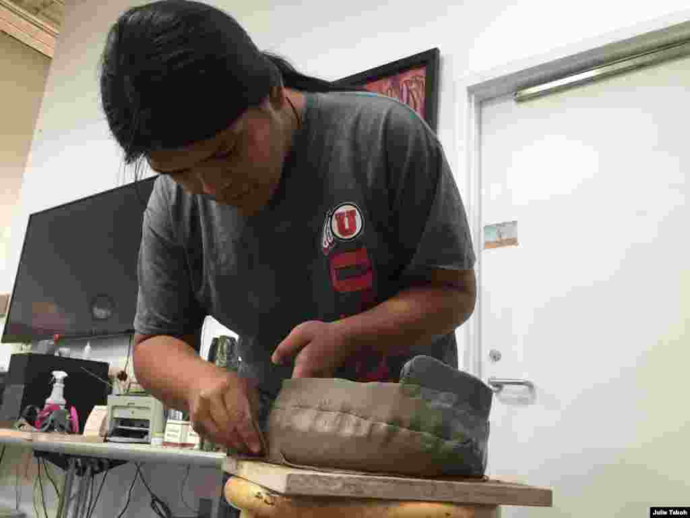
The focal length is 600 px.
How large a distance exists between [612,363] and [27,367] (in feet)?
7.25

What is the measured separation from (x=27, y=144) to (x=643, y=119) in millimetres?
4564

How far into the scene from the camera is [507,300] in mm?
1909

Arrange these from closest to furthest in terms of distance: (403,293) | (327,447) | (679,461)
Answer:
(327,447)
(403,293)
(679,461)

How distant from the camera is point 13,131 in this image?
468 cm

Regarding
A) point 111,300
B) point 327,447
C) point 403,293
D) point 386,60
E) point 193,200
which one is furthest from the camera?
point 111,300

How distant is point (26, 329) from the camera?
10.5ft

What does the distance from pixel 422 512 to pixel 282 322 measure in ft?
1.24

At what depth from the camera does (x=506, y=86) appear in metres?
2.04

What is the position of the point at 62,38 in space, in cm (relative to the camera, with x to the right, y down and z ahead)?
(-186, -145, 395)

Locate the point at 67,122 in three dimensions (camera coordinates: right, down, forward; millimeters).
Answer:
(-1679, -826, 3641)

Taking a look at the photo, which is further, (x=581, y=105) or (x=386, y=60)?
(x=386, y=60)

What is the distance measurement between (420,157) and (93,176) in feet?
9.73

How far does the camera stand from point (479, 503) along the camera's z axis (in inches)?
22.1

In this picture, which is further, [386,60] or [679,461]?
[386,60]

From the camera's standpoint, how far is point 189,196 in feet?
2.85

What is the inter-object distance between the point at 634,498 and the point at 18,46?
17.0ft

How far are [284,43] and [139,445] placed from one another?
5.77ft

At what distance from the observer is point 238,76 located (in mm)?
656

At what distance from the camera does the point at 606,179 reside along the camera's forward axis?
1.82m

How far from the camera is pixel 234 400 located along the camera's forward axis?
2.19ft

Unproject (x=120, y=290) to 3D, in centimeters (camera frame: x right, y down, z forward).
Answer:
(-105, 15, 282)

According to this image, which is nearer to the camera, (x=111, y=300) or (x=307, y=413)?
(x=307, y=413)
